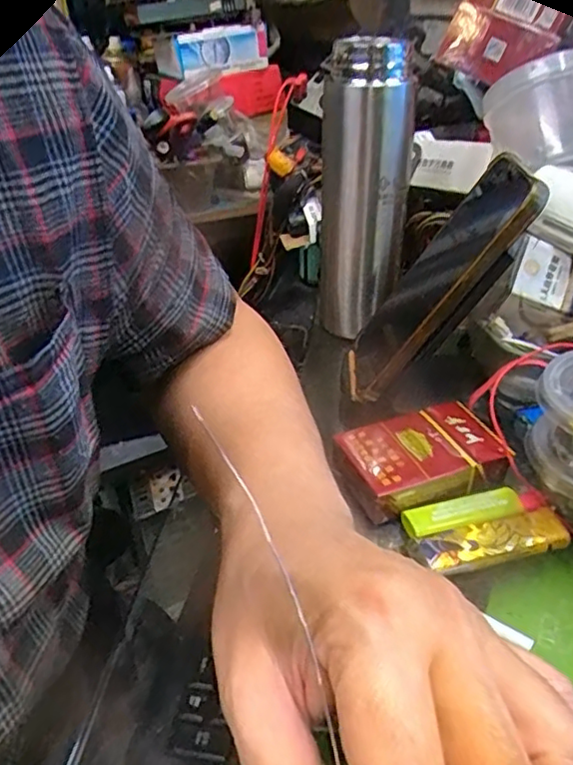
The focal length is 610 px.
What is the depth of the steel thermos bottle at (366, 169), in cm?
45.3
